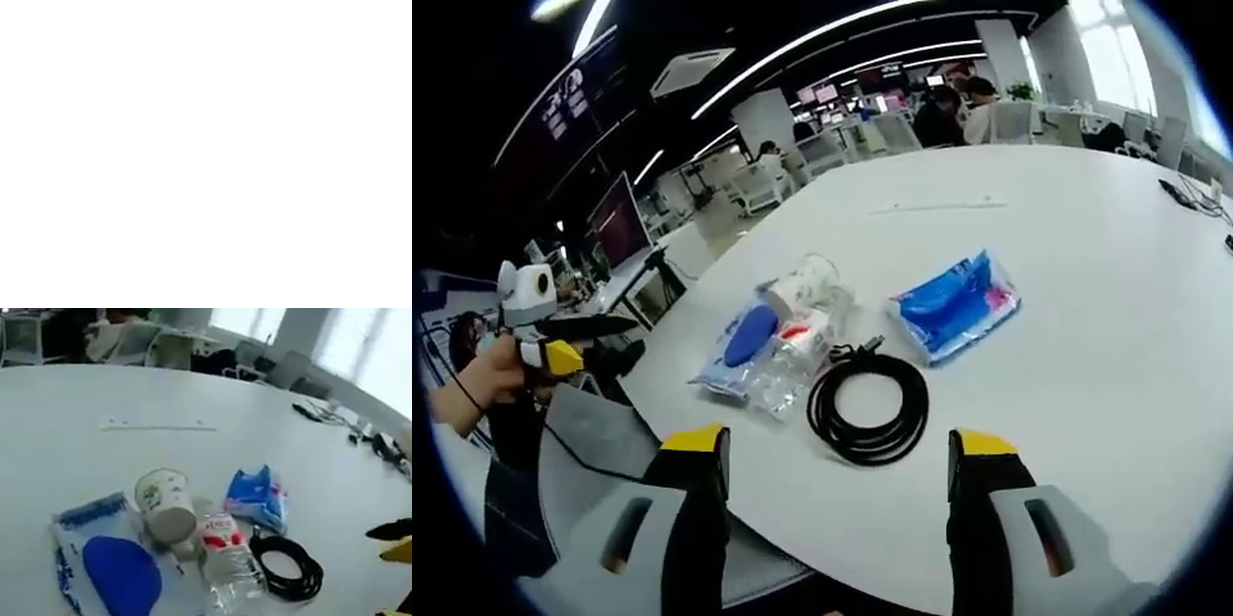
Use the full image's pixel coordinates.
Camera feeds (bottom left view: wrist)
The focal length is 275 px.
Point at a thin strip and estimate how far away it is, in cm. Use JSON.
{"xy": [160, 425], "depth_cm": 61.1}
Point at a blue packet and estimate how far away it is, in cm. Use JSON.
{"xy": [257, 495], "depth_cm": 46.8}
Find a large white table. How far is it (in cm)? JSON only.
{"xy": [8, 469], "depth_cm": 35.0}
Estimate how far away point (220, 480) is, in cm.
50.1
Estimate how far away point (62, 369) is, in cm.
78.9
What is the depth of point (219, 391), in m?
1.003
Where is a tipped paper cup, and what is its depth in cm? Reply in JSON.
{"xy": [166, 505], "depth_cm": 30.0}
